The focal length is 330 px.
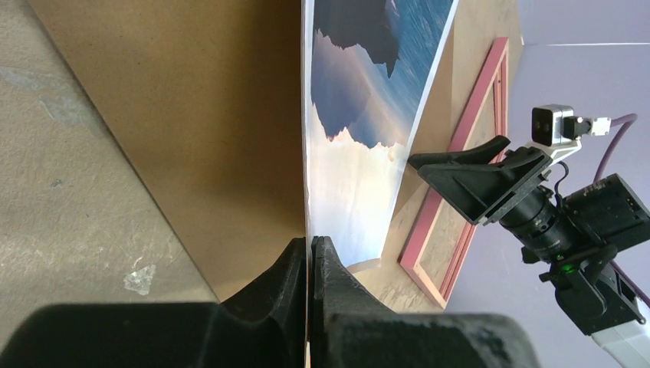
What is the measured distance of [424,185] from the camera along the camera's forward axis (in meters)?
0.479

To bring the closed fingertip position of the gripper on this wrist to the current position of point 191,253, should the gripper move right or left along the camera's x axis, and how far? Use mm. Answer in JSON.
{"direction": "left", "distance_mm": 74}

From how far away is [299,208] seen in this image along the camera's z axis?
0.259m

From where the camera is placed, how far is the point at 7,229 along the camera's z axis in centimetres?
12.7

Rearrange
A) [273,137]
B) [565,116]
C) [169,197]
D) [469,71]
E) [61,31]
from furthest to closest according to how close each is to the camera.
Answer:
1. [469,71]
2. [565,116]
3. [273,137]
4. [169,197]
5. [61,31]

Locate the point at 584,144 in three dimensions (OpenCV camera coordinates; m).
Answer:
(0.570, -0.096, 0.729)

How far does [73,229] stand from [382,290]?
37.9cm

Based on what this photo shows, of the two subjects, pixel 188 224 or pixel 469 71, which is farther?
pixel 469 71

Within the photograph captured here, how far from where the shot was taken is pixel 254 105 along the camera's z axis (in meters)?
0.202

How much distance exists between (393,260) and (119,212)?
0.365m

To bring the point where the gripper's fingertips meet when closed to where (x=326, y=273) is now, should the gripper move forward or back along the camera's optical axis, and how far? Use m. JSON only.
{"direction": "back", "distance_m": 0.051}

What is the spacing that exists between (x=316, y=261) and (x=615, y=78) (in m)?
0.920

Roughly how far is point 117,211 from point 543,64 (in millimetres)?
956

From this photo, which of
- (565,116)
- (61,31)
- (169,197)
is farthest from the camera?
(565,116)

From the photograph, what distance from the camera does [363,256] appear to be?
1.222 feet

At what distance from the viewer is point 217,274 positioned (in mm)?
212

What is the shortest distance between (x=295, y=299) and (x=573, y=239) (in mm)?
388

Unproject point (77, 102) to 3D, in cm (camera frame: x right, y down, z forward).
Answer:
(-10.4, -3.5, 13.4)

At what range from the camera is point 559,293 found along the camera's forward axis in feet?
1.205

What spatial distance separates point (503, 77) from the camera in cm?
63.3

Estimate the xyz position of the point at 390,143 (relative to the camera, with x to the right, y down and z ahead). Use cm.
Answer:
(6.5, -4.7, 35.4)

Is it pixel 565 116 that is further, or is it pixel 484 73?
pixel 484 73

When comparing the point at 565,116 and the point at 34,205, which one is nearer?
the point at 34,205

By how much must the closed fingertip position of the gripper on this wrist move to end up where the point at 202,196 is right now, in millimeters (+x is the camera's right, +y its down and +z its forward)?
(-66, -20, 41)

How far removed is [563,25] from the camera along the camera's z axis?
719mm

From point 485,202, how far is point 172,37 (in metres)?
0.320

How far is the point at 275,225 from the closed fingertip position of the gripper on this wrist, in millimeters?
102
